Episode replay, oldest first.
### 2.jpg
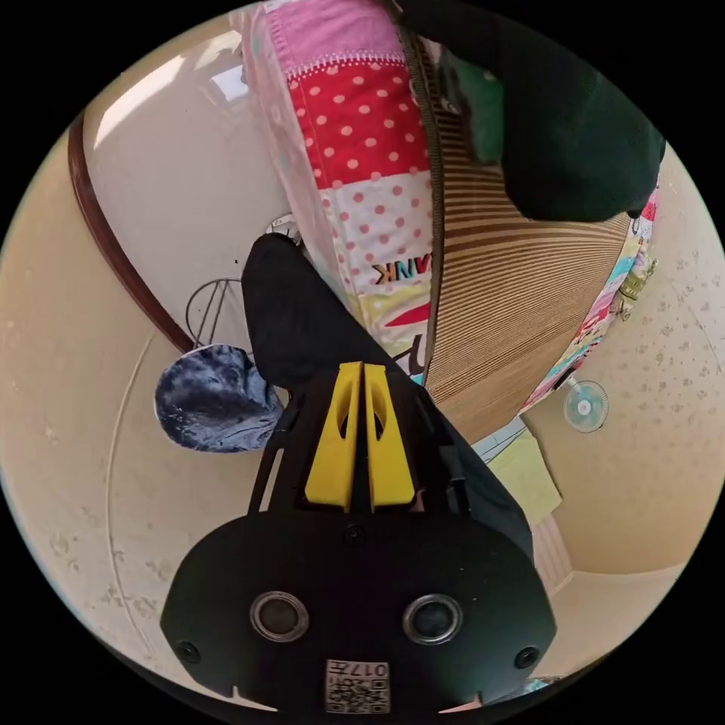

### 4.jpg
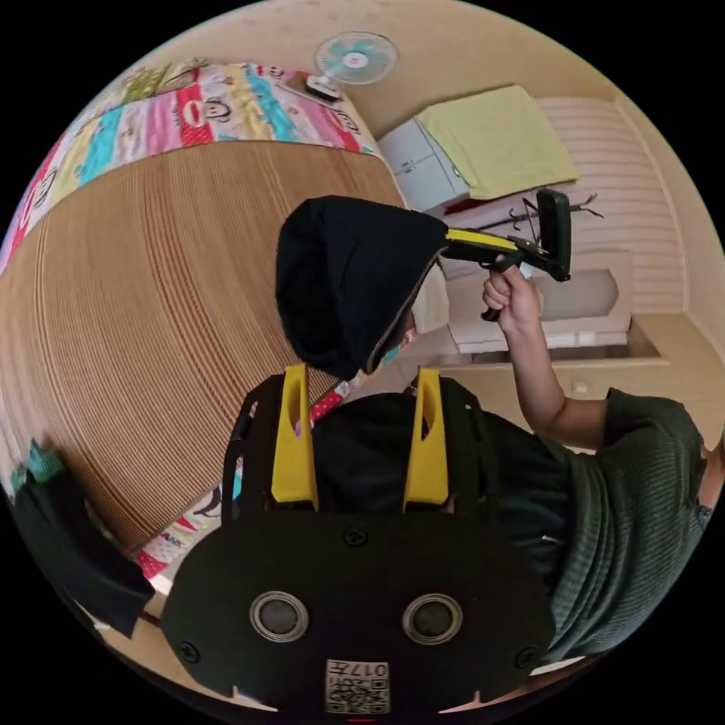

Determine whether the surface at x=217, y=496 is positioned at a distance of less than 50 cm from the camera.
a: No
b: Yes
b: Yes
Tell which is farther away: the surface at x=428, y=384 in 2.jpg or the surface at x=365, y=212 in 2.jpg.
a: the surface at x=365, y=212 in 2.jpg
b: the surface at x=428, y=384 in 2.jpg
b: the surface at x=428, y=384 in 2.jpg
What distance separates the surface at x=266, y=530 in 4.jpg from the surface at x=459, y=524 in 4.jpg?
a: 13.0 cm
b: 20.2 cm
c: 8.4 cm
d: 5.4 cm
d: 5.4 cm
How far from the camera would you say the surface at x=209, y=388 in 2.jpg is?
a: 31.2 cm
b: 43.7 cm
b: 43.7 cm
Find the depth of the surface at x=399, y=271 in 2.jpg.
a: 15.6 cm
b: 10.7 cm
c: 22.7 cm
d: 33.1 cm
c: 22.7 cm
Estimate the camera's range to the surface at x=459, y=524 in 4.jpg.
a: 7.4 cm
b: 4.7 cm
b: 4.7 cm
